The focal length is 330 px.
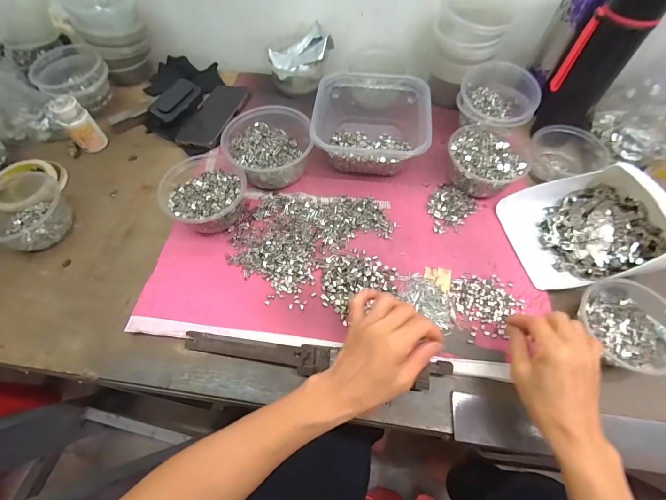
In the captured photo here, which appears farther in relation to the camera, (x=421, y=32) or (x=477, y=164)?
(x=421, y=32)

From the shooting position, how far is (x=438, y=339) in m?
0.337

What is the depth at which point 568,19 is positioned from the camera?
0.488m

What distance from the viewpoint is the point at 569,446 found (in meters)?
0.284

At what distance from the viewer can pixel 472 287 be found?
0.436 metres

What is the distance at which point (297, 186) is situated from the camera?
0.520 m

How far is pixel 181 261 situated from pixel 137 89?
17.29 inches

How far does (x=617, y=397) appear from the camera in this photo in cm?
37.4

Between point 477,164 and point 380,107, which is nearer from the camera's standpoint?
point 477,164

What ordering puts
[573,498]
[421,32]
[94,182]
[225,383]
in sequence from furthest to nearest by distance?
[421,32] > [94,182] > [225,383] > [573,498]

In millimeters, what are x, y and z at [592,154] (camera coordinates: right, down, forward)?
(420, -155, 540)

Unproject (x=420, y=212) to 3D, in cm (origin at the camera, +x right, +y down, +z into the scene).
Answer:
(13.1, -5.6, 49.8)

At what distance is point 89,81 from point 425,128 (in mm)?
592

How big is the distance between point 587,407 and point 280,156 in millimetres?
478

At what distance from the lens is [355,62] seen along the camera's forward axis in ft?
1.927

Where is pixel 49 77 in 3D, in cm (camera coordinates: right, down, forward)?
(-50.3, -30.5, 59.2)

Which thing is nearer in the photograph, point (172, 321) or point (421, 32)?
point (172, 321)

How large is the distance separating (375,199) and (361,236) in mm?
71

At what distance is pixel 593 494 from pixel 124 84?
34.73 inches

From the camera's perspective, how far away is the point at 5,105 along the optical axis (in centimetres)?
54.3

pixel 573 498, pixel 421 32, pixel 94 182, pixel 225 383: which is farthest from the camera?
pixel 421 32

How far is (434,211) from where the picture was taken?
494 millimetres

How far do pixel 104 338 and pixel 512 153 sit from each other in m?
0.611
